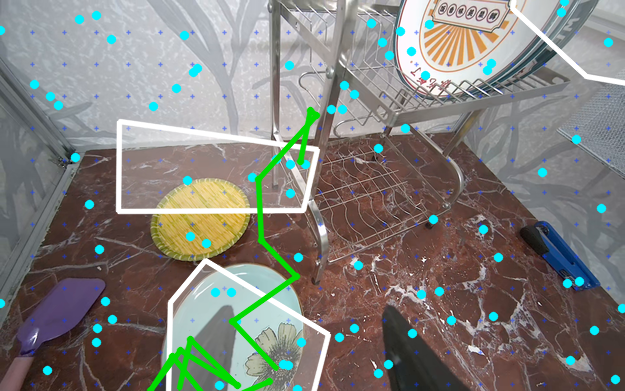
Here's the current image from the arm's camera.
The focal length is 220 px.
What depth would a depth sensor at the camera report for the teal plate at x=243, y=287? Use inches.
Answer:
15.0in
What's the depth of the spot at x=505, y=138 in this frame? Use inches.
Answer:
27.9in
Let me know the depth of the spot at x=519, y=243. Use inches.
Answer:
21.3in
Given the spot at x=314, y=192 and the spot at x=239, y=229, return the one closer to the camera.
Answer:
the spot at x=314, y=192
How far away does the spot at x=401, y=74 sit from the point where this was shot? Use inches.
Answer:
13.9in
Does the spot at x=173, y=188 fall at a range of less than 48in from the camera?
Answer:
yes
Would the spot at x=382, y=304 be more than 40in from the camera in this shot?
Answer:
no
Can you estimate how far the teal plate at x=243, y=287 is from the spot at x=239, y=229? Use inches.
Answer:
4.1in
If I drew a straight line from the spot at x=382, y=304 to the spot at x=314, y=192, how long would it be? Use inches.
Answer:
9.7in
